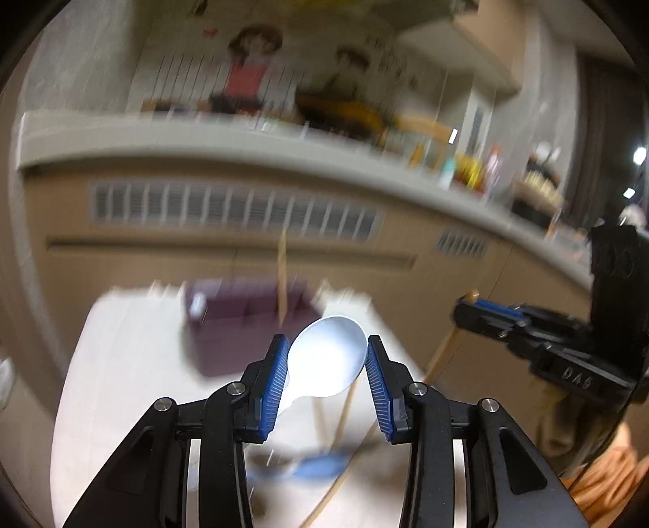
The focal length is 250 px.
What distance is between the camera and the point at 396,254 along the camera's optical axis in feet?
1.943

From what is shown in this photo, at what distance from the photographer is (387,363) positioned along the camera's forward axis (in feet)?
0.309

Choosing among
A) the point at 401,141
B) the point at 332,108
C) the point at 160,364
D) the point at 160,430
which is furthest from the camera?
the point at 401,141

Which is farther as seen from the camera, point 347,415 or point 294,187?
point 294,187

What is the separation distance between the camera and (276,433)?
265 millimetres

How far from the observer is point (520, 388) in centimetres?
60.1

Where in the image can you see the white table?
[122,366]

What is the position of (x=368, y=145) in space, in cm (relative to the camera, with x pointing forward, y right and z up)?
(66.5, 12.8, 38.5)

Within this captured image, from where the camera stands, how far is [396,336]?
0.777 meters

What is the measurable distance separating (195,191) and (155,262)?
0.159 m

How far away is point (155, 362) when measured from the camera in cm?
29.2

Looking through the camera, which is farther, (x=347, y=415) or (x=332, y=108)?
(x=332, y=108)

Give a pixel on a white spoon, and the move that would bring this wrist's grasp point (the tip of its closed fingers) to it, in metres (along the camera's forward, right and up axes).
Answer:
[329,358], offset (-0.017, 0.002, -0.005)

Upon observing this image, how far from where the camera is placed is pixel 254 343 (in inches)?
11.94

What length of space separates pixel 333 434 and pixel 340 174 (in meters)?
0.412

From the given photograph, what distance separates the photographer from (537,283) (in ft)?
1.978

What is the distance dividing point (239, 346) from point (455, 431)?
280 mm

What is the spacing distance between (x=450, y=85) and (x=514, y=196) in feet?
2.211

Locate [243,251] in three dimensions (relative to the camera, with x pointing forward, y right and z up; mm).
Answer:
(454, -157, 44)
